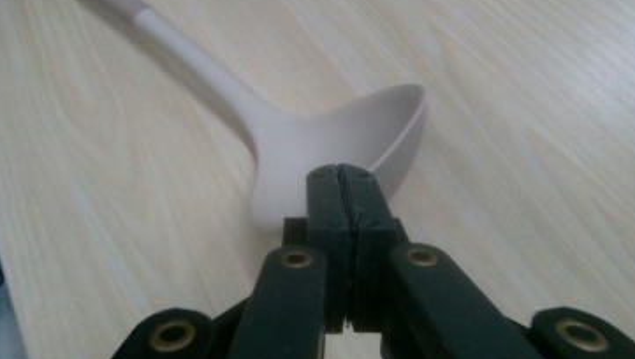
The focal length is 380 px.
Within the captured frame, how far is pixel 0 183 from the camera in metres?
0.174

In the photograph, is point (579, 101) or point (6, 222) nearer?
point (6, 222)

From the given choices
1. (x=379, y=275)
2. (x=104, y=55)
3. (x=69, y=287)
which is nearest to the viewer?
(x=379, y=275)

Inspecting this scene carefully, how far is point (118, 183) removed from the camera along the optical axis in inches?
7.02

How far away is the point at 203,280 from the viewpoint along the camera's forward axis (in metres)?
0.164

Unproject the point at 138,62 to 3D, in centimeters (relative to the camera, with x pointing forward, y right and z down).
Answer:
(20.5, -9.9, -6.5)

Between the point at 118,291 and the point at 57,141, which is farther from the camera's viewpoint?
the point at 57,141

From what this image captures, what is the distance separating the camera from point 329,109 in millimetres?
201

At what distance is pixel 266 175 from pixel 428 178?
79 mm

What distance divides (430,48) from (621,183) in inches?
4.72

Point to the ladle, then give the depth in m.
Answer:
(343, 132), 0.192 m

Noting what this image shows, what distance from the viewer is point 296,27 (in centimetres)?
22.2

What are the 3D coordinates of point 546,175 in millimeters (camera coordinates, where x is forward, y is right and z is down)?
(195, 114, -2)

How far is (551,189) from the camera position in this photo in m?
0.193

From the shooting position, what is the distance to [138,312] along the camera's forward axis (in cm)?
15.8

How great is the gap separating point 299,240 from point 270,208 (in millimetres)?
88

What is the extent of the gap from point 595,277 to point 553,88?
0.103 meters

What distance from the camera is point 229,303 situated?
0.161 m
